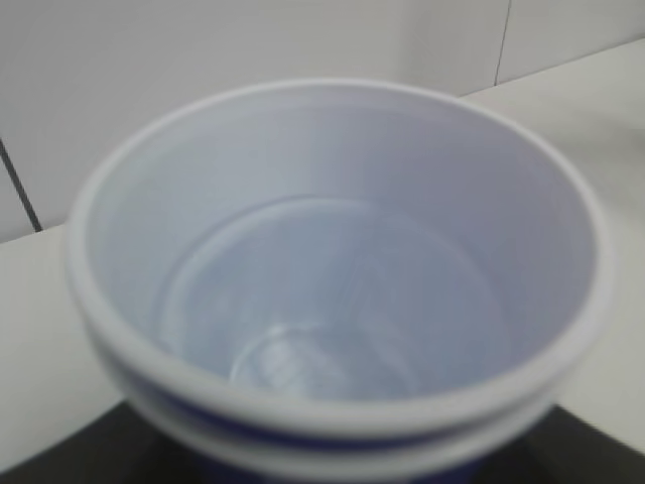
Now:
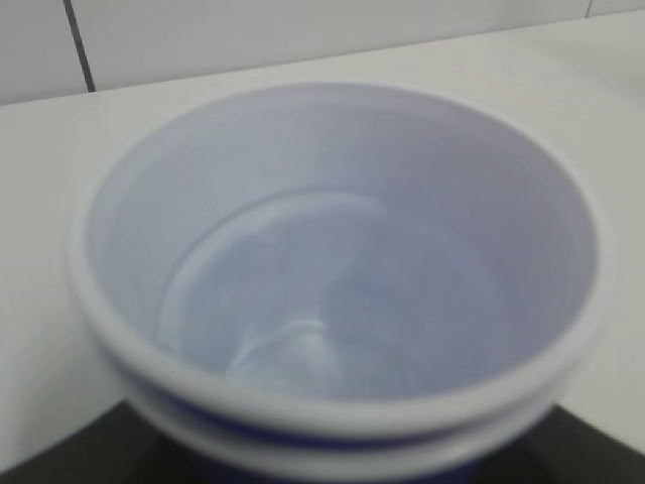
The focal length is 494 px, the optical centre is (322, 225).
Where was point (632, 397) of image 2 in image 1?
out of view
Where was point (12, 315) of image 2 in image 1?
out of view
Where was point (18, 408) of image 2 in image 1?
out of view
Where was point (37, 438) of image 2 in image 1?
out of view
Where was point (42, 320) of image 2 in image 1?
out of view
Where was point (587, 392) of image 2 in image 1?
out of view
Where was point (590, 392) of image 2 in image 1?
out of view
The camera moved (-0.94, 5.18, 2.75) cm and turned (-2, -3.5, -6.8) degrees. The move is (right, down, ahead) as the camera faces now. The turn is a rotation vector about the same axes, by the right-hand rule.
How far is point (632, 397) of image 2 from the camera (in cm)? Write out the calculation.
In image 1: out of view, so can't triangulate
Estimated depth: about 12.3 cm
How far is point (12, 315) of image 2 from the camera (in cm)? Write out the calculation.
In image 1: out of view, so can't triangulate
Estimated depth: about 13.9 cm
